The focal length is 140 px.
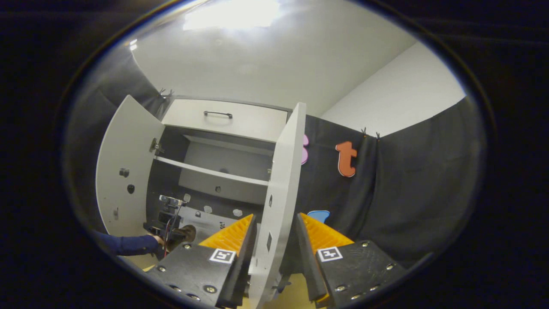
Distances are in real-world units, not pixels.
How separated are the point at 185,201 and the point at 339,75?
213.0 cm

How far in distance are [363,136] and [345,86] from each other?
3.878 feet

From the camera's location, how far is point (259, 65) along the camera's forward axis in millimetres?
1334

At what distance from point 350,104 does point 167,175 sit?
2.019 meters

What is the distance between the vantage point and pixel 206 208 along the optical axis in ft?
2.024

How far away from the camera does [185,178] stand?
64.4 centimetres

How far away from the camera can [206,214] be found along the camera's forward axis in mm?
610

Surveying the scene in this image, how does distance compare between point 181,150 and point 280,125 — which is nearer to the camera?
point 280,125

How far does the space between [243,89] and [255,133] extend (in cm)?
169.5

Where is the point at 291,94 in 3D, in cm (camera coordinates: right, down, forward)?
(23.6, -106.5, 183.9)

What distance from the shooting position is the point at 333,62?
1.172 meters

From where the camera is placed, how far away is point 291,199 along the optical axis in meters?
0.167

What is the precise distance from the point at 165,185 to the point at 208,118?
0.428 m

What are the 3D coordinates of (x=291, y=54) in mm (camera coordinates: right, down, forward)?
(194, -1349, 1161)

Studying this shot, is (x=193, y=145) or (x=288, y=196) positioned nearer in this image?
(x=288, y=196)

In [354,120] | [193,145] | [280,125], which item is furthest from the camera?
[354,120]

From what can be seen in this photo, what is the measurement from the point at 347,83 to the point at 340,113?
524 millimetres

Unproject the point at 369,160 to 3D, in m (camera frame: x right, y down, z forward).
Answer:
(0.651, 0.022, 0.791)

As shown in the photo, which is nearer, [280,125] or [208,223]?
[280,125]

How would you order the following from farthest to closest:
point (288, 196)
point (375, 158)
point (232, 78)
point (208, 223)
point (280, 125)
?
1. point (232, 78)
2. point (375, 158)
3. point (208, 223)
4. point (280, 125)
5. point (288, 196)

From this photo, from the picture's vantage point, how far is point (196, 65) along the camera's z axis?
117.8 centimetres

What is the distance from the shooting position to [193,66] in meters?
1.170

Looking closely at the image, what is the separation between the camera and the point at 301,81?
157.4cm
